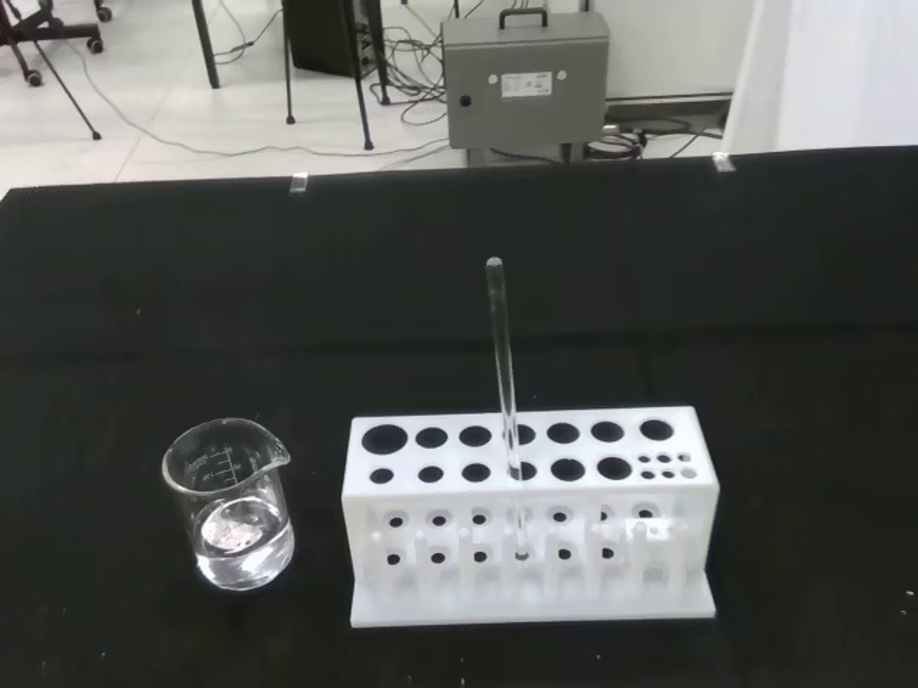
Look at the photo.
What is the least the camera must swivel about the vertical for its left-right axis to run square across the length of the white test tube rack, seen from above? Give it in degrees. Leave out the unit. 88
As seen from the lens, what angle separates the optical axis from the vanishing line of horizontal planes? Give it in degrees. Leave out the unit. 38
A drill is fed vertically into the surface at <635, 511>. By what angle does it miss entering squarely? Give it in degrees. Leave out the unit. 82
